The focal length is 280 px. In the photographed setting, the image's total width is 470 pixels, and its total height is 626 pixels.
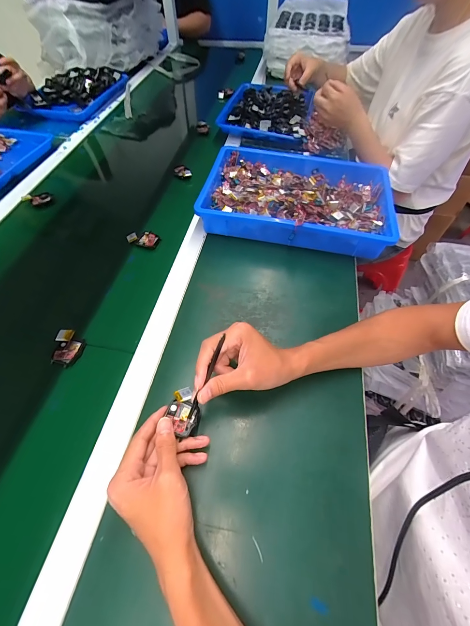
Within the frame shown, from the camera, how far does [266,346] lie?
0.335m

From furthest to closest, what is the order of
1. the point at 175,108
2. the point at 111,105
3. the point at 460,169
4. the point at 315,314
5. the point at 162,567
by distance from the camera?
1. the point at 175,108
2. the point at 111,105
3. the point at 460,169
4. the point at 315,314
5. the point at 162,567

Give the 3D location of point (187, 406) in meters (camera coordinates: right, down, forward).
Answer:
(-0.059, 0.118, 0.351)

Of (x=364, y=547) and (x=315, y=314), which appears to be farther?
(x=315, y=314)

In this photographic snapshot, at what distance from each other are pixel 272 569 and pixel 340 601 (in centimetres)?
7.0

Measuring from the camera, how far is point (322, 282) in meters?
0.515

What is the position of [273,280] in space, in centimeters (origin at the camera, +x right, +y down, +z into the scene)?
(7.1, -5.8, 50.7)

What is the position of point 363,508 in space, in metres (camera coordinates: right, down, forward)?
(0.146, 0.223, 0.317)

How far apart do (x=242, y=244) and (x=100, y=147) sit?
78.10 inches

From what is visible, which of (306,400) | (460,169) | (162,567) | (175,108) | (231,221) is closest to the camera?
(162,567)

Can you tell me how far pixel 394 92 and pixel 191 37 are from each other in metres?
1.460

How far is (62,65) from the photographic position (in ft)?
3.282

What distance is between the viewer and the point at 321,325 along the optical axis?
462 mm

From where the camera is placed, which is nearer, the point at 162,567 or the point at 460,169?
the point at 162,567

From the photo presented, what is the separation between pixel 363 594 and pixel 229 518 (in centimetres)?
14.9

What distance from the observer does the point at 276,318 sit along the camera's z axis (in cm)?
46.3

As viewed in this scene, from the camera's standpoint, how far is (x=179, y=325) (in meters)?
0.447

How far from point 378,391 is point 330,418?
427 mm

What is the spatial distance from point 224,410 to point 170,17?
1637 mm

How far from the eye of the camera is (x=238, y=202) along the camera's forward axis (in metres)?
0.552

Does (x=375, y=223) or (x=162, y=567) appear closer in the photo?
(x=162, y=567)

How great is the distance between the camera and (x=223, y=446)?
0.357m

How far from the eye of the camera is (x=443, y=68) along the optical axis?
0.564m
